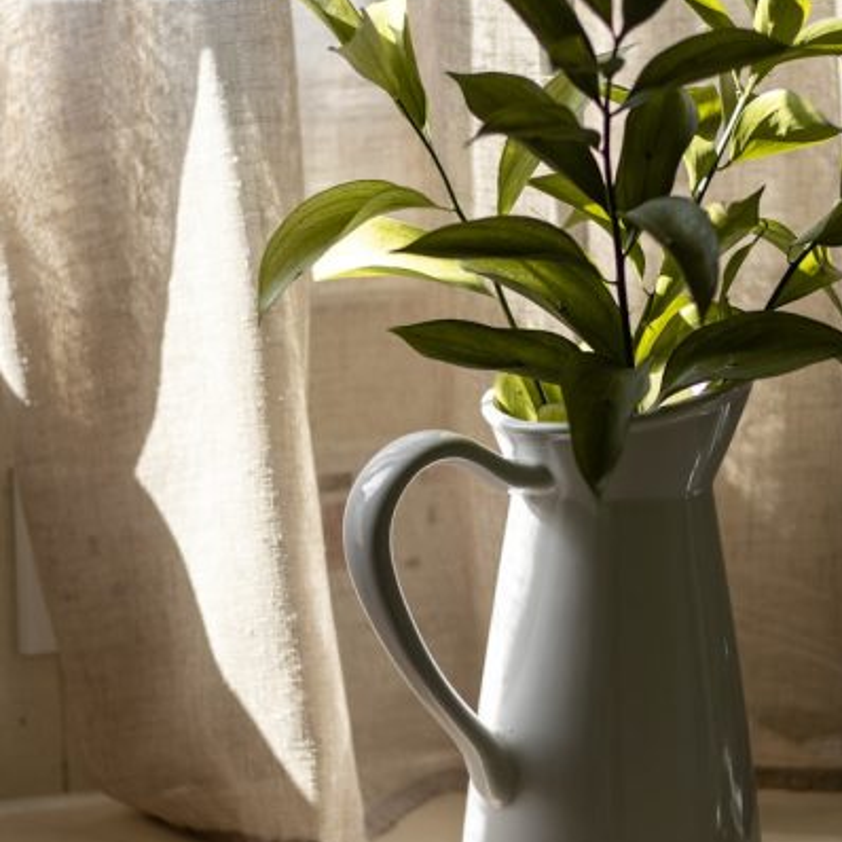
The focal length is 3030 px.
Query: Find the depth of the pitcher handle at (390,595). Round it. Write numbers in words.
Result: One hundred forty-seven centimetres.
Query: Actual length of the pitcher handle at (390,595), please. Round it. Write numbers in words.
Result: Eighteen centimetres.
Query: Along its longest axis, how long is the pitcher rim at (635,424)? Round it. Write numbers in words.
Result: Thirteen centimetres.
